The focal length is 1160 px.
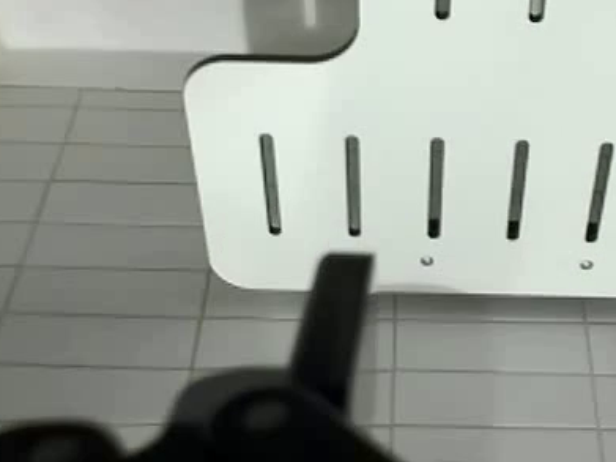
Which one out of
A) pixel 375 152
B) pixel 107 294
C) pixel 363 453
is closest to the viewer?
pixel 363 453

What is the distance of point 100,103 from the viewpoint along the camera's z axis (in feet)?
6.130

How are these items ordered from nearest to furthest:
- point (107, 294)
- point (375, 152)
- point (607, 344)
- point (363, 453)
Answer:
point (363, 453)
point (375, 152)
point (607, 344)
point (107, 294)

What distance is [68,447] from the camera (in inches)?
4.33

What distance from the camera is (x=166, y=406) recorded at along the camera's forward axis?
1.406 meters

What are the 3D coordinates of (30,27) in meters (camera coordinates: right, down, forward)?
(-0.420, -0.315, 1.853)

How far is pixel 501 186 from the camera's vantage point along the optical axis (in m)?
1.250

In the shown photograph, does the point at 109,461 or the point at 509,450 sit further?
the point at 509,450

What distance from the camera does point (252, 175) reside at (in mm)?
1284

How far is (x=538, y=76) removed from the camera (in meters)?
1.137

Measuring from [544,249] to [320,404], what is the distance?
1222mm

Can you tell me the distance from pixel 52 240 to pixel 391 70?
672mm

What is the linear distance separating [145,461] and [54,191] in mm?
1637

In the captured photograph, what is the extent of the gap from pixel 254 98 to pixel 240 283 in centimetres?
29.6

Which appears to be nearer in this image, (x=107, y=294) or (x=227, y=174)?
(x=227, y=174)

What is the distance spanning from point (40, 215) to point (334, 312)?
1592mm

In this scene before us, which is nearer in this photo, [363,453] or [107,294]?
[363,453]

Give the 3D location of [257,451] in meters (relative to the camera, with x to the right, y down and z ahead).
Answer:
(-0.004, 0.020, 0.110)

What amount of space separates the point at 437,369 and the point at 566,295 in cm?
17.9

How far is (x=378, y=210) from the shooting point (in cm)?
129.8

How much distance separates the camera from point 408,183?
126.4 cm

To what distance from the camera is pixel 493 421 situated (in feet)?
4.353

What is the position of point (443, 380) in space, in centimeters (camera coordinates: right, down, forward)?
(16.2, 17.8, 137.4)
